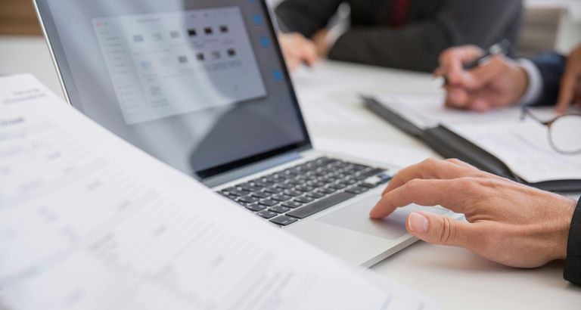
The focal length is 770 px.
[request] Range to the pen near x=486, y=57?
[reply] 1.237 meters
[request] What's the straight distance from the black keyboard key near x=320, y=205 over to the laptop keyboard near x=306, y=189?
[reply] 0.038 meters
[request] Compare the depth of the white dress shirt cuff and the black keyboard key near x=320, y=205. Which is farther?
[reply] the white dress shirt cuff
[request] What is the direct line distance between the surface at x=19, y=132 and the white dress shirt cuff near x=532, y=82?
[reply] 0.811 meters
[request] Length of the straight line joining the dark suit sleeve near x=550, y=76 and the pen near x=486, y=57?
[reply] 0.103 meters
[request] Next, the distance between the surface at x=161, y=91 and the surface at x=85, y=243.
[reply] 0.259 meters
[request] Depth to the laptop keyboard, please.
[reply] 0.803 meters
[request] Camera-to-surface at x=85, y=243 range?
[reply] 0.590 meters
